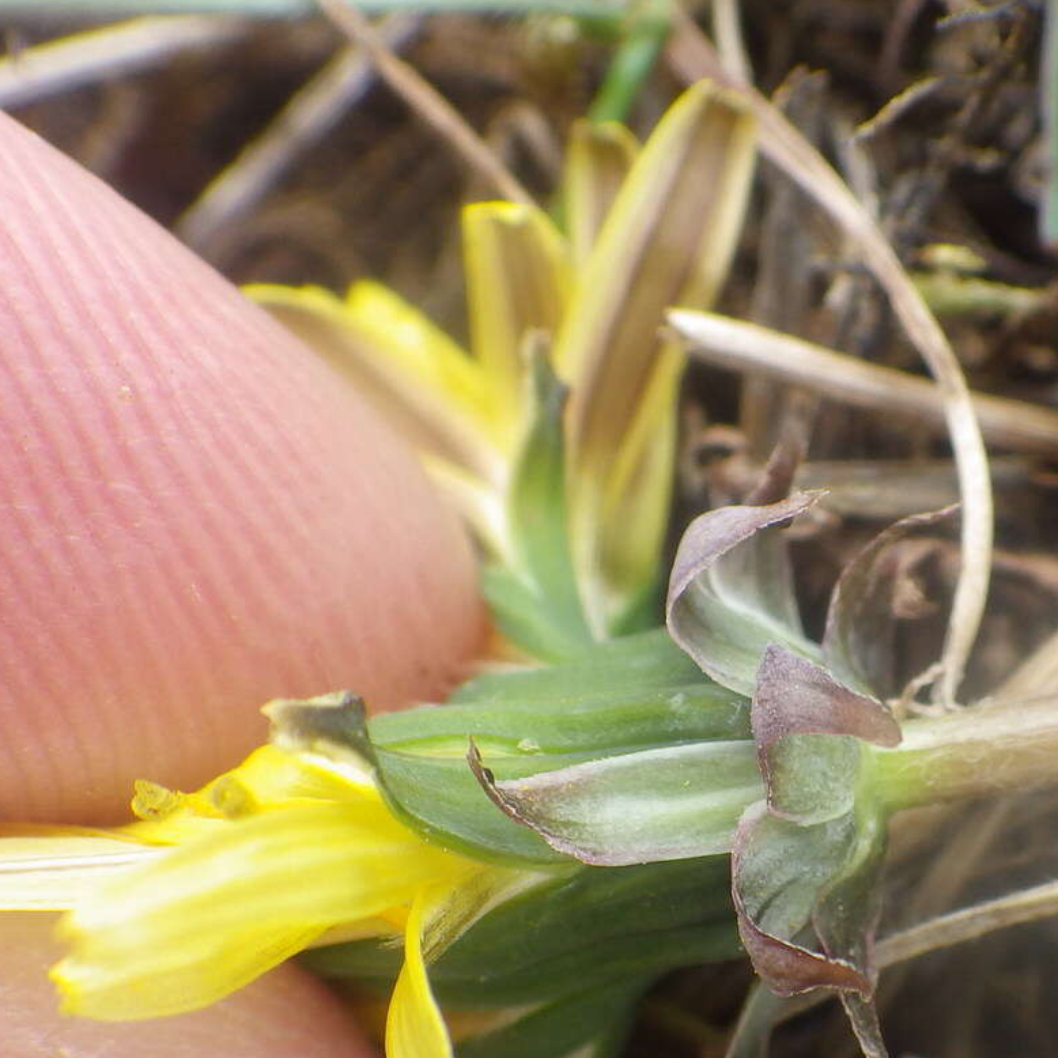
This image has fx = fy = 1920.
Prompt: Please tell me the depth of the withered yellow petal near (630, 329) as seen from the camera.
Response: That's 0.045 m.

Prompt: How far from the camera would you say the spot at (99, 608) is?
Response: About 0.035 m.

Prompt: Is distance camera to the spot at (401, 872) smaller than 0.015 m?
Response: no

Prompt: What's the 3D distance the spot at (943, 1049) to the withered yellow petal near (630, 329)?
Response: Best guess: 0.018 m.

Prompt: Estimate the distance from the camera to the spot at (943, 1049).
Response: I'd say 0.044 m.

